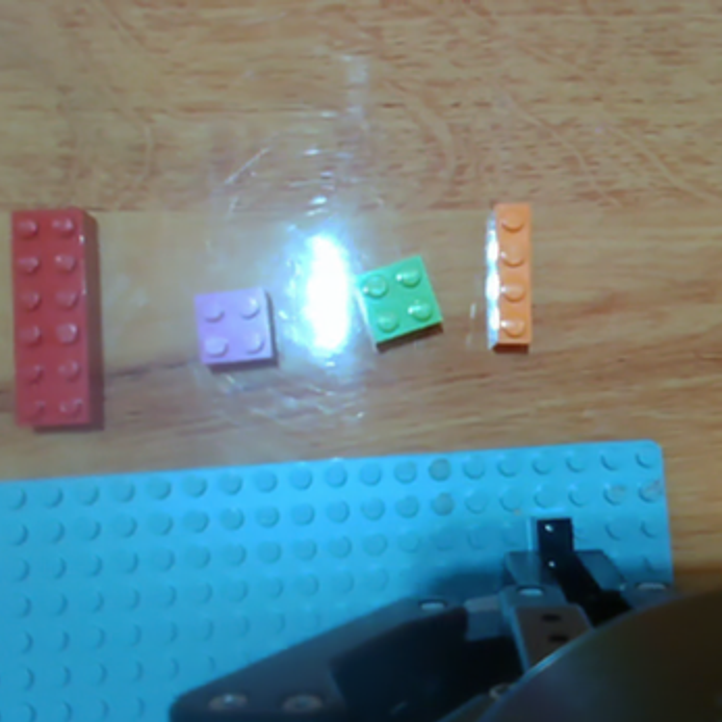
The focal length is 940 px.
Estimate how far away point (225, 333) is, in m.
0.210
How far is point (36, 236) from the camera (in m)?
0.210
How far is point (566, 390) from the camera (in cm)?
21.9
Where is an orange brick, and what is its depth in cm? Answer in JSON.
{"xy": [508, 225], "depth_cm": 21.2}
